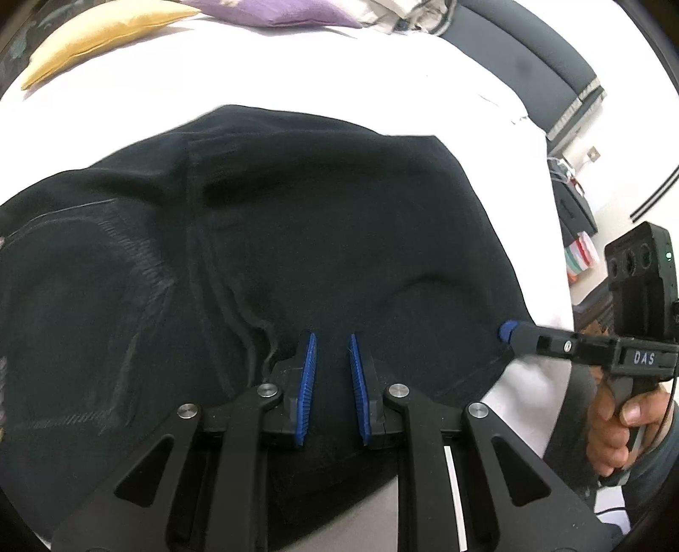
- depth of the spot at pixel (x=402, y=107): 18 inches.
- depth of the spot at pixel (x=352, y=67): 20 inches.
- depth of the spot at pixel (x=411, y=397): 3 inches.
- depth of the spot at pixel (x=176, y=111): 11 inches.
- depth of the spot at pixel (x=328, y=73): 17 inches.
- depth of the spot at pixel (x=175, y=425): 2 inches.
